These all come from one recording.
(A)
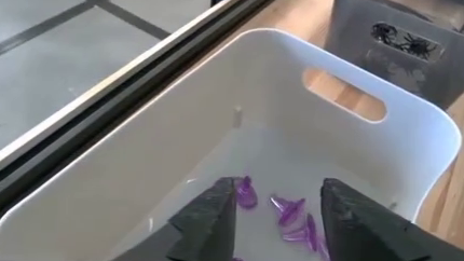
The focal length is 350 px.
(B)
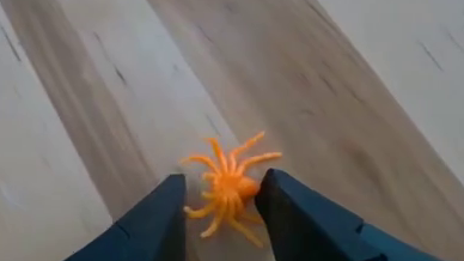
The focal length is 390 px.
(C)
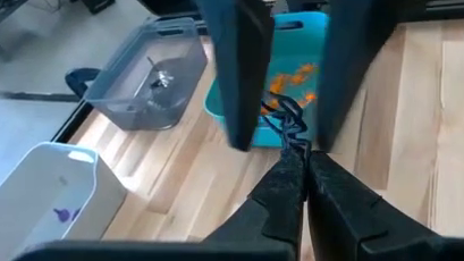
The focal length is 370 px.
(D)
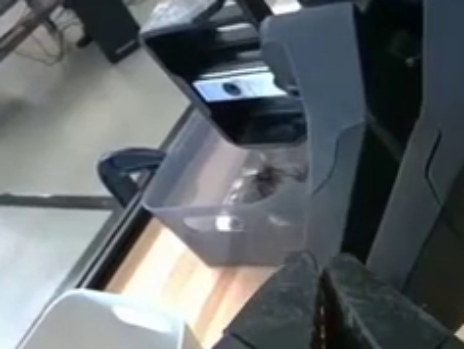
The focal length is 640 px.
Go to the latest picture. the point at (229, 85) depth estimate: 187 mm
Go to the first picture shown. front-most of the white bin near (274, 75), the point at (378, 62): the white bin near (274, 75)
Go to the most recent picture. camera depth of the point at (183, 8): 177 mm
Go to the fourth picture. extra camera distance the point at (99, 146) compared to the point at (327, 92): 2778 mm
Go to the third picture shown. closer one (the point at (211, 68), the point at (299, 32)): the point at (299, 32)
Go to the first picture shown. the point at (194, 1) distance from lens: 1992 mm
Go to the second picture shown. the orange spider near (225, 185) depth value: 109 mm
